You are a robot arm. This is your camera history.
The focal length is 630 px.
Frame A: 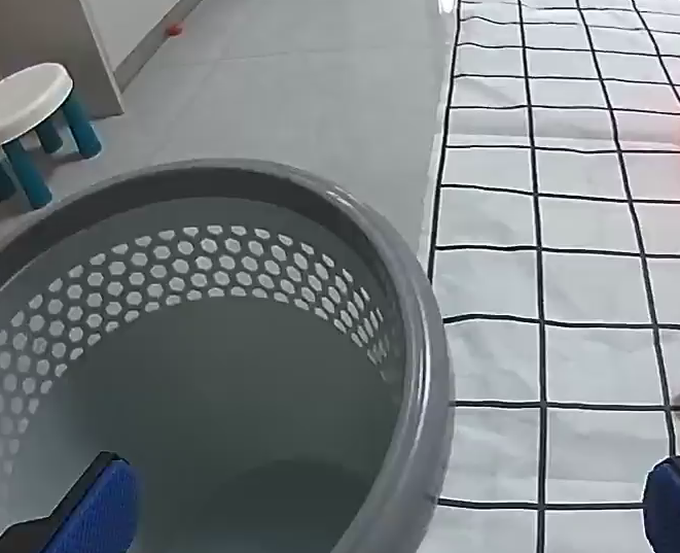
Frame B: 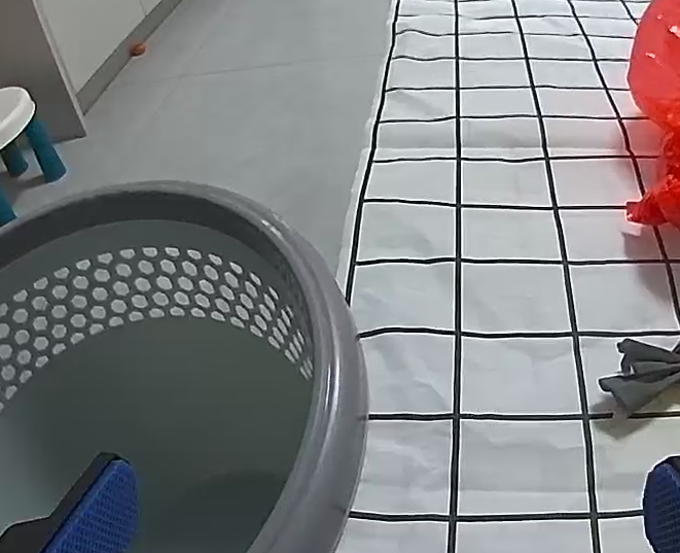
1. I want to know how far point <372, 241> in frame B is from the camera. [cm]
28.9cm
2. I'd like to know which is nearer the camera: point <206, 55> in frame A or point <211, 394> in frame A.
Point <211, 394> in frame A
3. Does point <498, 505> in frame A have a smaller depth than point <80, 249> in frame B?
Yes
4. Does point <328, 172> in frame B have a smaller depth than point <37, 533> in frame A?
No
